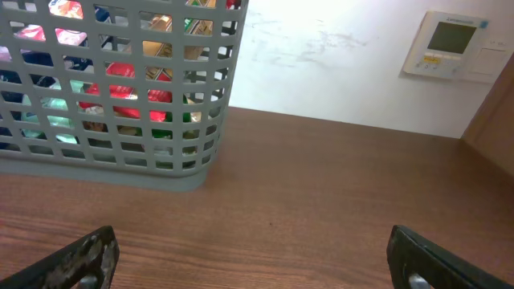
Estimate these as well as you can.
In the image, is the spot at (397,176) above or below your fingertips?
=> above
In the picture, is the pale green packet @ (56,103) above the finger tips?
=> yes
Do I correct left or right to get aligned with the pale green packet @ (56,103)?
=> left
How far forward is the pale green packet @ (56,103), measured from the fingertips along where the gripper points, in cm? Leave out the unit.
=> 18.8
